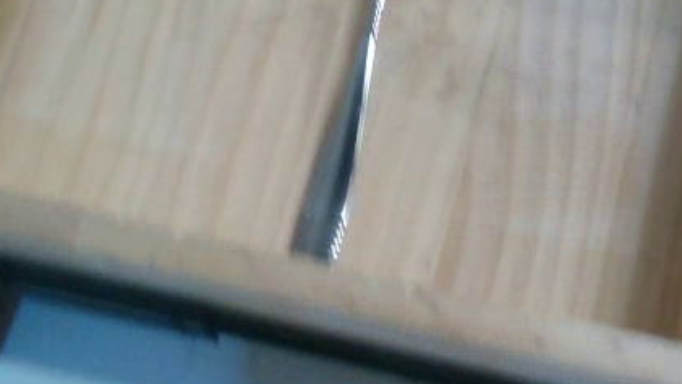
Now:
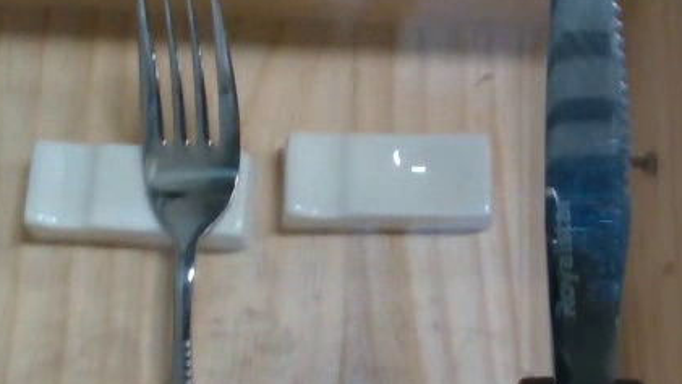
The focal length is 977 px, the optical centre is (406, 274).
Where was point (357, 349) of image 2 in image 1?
[502, 56]
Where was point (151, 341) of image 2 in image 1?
[348, 18]
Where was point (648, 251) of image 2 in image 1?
out of view
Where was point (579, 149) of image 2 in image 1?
out of view
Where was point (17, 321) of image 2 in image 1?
out of view
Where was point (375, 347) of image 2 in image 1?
[517, 58]
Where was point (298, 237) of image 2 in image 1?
out of view
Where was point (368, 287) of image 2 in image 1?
[521, 15]
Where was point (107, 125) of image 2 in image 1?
out of view
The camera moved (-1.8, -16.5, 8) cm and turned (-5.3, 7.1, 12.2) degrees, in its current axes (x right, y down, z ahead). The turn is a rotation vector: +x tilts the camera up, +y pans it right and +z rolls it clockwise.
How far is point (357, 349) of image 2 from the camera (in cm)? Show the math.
In image 1: (502, 56)
Lens distortion: small
With the camera's turn undone = (502, 56) rotated by (5.3, -7.1, -12.2) degrees = (323, -43)
Parallax in y = -43 - 349 = -392 px
Pixels from centre = -43 - 274 = -317 px
Depth = (focal length * move down - pixels from centre * move ahead) / parallax = (977 * (-16.5) - (-317) * 8) / (-392) = (-16120.5 - (-2536)) / (-392) = -13584.5 / (-392) = 34.7 cm
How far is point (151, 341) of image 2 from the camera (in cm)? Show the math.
In image 1: (348, 18)
Lens distortion: small
With the camera's turn undone = (348, 18) rotated by (5.3, -7.1, -12.2) degrees = (157, -54)
Parallax in y = -54 - 341 = -395 px
Pixels from centre = -54 - 274 = -328 px
Depth = (focal length * move down - pixels from centre * move ahead) / parallax = (977 * (-16.5) - (-328) * 8) / (-395) = (-16120.5 - (-2624)) / (-395) = -13496.5 / (-395) = 34.2 cm
